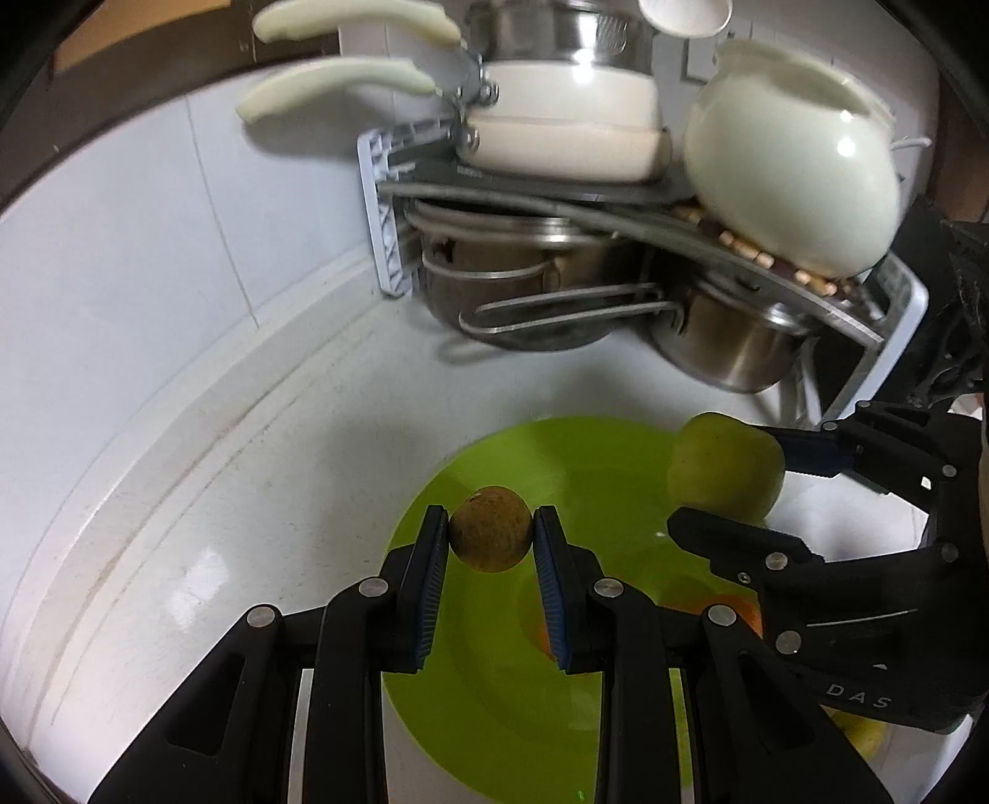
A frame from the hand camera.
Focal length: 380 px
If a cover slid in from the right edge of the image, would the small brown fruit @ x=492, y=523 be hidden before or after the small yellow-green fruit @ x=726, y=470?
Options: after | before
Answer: after
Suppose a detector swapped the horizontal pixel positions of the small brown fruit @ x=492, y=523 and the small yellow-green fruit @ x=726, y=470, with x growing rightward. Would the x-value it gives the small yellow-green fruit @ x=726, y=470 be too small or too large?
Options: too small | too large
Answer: too small
